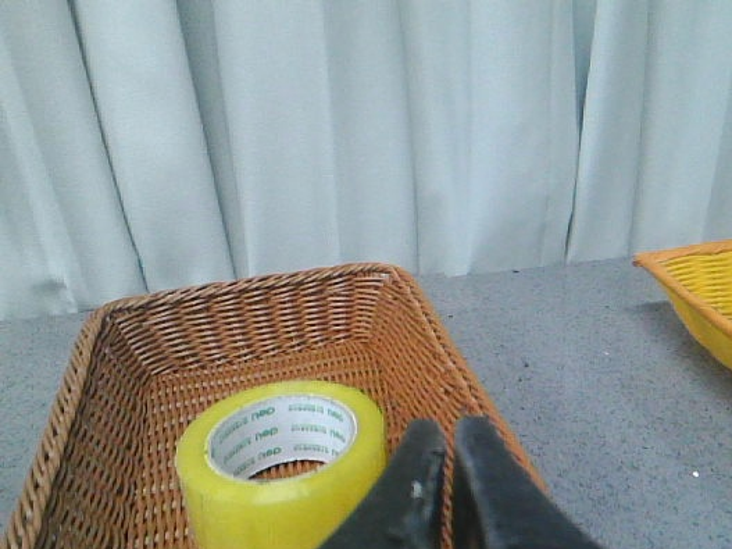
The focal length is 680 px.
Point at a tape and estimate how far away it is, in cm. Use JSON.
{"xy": [254, 527], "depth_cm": 32.7}
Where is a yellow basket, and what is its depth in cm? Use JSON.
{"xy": [717, 271], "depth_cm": 60.1}
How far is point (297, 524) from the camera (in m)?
0.329
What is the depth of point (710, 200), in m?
0.747
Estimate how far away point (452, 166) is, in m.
0.680
